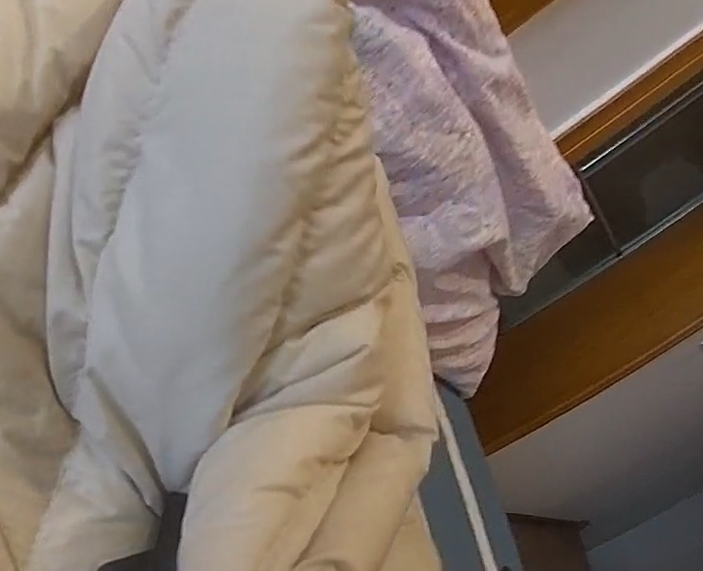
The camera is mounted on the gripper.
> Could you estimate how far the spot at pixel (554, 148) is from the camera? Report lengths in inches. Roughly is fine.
26 in.
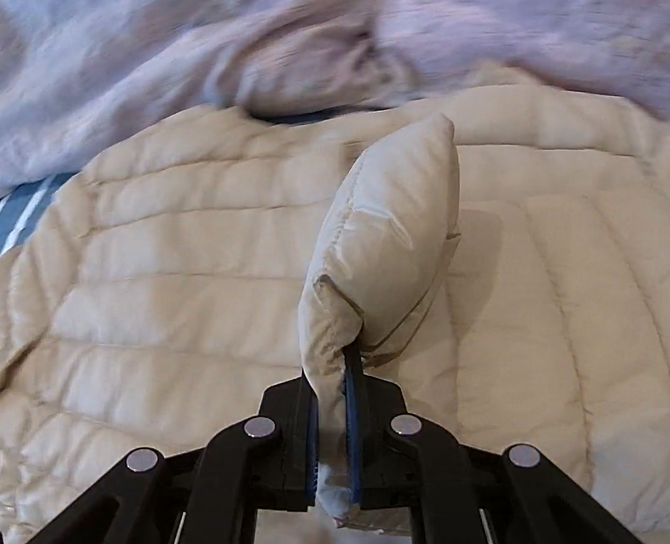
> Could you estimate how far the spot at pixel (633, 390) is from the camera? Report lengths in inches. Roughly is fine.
5 in.
